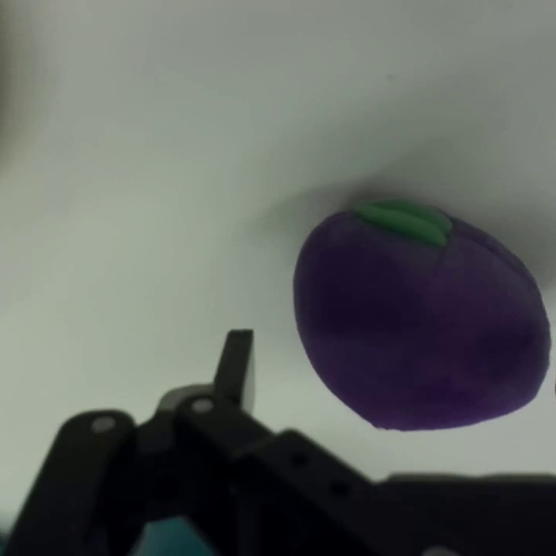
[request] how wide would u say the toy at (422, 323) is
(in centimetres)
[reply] 7.3
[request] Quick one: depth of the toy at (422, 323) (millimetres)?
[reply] 158
